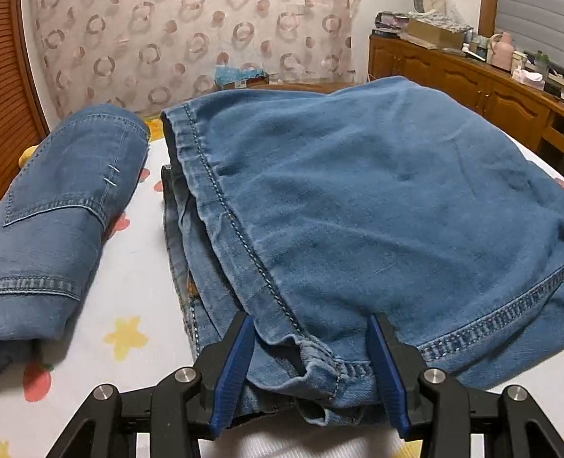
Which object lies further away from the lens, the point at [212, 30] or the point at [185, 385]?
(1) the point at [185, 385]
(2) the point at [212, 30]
2
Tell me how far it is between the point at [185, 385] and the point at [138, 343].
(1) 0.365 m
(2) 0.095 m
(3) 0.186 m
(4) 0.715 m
2
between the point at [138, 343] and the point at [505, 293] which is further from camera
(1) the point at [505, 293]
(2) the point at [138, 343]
2
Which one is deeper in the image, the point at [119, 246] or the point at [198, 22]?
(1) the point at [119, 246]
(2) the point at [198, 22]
2
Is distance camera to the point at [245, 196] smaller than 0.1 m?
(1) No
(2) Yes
1
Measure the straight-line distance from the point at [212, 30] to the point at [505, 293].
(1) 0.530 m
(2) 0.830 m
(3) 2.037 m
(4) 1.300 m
3
